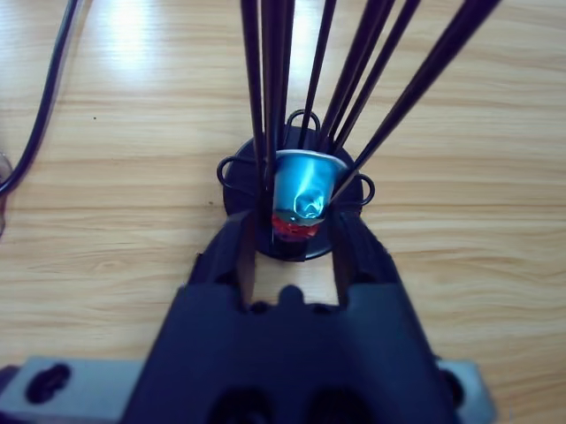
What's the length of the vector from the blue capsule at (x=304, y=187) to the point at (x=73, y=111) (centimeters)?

22.2 cm

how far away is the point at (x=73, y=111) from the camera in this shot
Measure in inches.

8.3 in

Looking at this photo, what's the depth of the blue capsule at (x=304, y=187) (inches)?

4.3 in

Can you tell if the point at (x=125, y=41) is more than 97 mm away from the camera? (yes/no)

yes

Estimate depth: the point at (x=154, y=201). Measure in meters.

0.201 m

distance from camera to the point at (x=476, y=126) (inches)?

9.5 in

